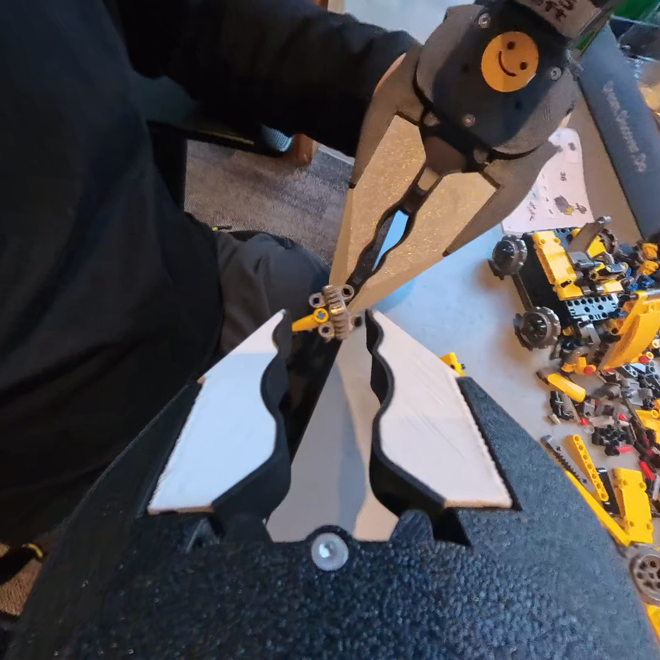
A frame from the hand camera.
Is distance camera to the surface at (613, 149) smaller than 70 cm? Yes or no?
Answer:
yes
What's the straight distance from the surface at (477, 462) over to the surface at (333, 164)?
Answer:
Approximately 140.0 cm.
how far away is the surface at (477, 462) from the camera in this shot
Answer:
The depth is 6.9 cm.
